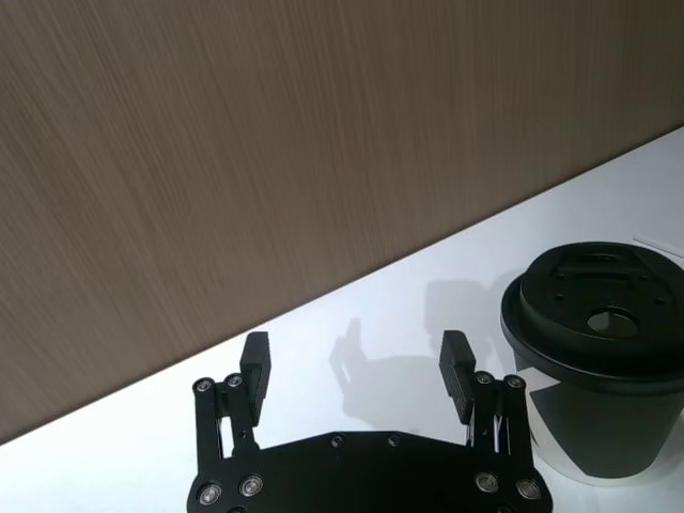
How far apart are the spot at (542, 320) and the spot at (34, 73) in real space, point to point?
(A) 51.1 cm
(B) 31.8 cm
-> (B)
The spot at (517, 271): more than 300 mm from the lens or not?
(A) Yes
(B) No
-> (A)
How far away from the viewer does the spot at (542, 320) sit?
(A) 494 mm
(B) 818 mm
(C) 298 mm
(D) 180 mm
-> (D)
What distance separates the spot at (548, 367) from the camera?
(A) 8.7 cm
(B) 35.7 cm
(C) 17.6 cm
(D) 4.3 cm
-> (C)
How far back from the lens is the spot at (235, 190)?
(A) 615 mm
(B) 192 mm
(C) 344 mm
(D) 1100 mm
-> (C)
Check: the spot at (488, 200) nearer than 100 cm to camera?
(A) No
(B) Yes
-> (B)
